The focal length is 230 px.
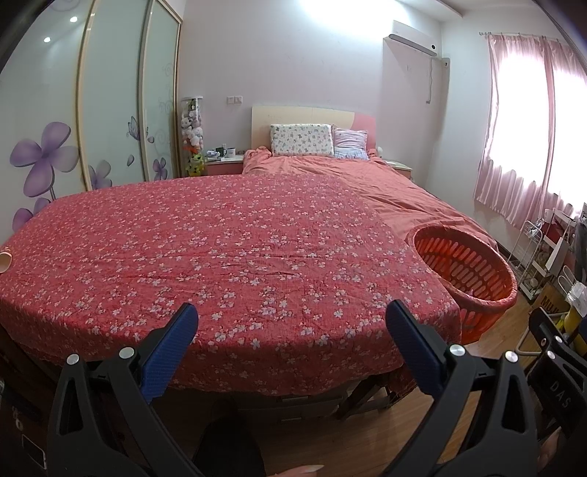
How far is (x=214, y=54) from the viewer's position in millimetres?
1763

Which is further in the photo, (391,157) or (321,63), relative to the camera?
(391,157)

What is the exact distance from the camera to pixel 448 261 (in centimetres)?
48.2

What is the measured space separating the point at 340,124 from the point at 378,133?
1.920 feet

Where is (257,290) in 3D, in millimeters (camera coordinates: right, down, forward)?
(-40, 57, 254)

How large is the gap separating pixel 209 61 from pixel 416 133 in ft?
9.13

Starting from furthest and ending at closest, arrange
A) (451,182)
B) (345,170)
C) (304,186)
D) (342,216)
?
(451,182) > (345,170) > (304,186) > (342,216)

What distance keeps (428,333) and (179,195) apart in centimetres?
56.7

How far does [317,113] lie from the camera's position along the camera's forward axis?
224.2 centimetres

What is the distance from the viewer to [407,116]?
2416 millimetres

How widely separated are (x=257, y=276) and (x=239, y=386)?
0.14m

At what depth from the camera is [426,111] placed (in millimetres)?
2391

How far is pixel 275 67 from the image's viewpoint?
6.463 feet

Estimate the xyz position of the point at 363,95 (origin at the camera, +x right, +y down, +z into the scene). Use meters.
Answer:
(0.854, -1.747, 2.243)

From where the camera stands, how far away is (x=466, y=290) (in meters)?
0.45

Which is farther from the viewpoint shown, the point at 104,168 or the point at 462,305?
the point at 104,168

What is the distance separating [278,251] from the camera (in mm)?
326

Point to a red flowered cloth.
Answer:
(220, 257)
